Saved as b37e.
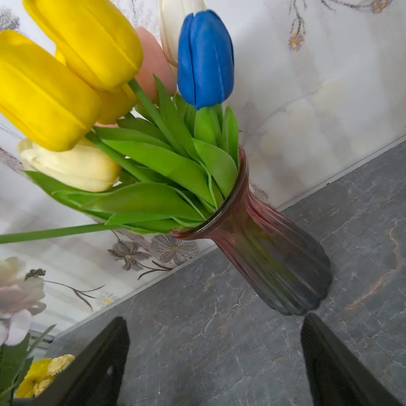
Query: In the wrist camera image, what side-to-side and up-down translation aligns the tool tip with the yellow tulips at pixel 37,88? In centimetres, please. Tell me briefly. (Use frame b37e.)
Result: 7.1cm left and 8.3cm up should do it.
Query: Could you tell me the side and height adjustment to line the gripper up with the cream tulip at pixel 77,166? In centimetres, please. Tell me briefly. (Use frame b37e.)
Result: Go 7.4cm left and 4.7cm up.
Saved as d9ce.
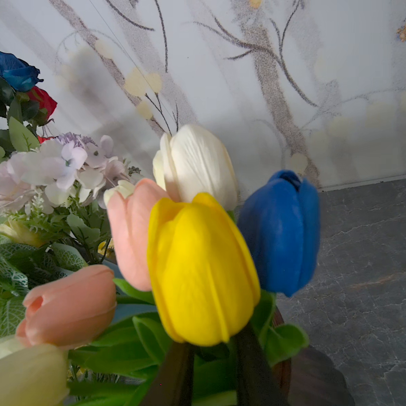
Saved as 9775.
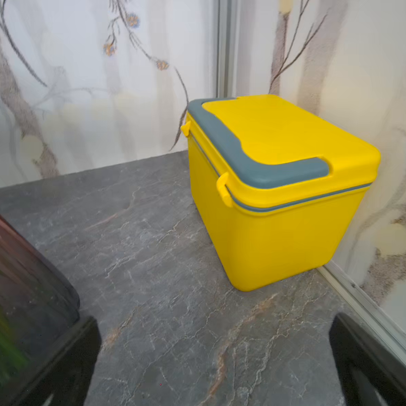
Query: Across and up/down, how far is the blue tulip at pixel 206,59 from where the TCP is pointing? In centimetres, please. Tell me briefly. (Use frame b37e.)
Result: I'd say 0.3cm left and 9.5cm up.
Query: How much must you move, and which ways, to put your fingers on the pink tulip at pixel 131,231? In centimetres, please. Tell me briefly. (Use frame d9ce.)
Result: 3.3cm left, 3.5cm up and 1.5cm forward to get there.
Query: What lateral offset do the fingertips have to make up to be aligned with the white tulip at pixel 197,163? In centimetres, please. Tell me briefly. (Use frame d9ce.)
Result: 0.7cm left or so.
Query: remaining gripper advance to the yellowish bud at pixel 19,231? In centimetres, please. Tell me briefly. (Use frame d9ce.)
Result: Approximately 13.1cm.
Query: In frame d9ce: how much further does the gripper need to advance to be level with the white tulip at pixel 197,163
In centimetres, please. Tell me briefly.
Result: Something like 3.8cm.
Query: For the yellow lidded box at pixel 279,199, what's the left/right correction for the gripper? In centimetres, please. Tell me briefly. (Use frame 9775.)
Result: Roughly 5.7cm right.
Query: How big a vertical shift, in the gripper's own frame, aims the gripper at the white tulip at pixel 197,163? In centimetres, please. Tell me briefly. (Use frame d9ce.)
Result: 5.5cm up in the wrist view.
